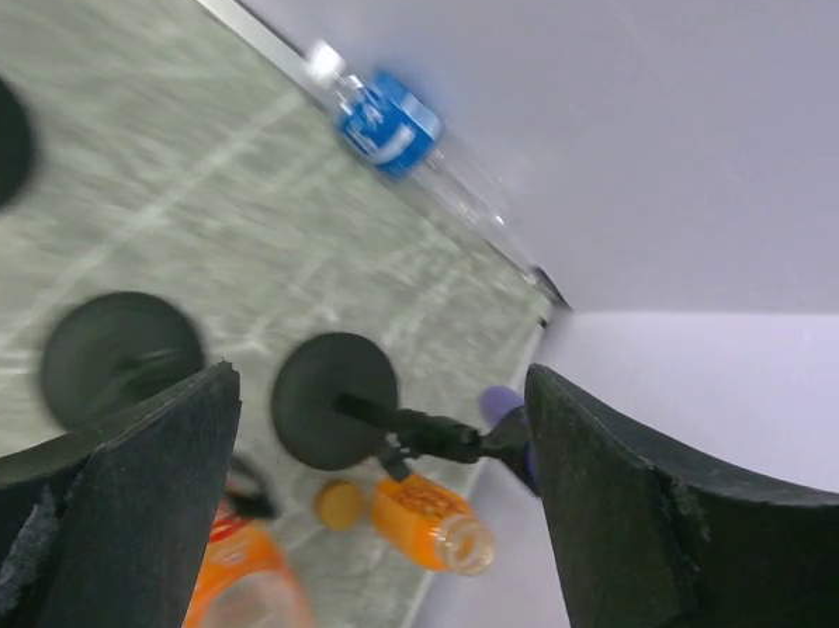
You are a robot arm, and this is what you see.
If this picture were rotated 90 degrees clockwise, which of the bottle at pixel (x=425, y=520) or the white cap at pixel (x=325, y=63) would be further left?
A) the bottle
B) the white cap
A

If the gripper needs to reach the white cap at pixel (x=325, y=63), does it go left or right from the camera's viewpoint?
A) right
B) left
B

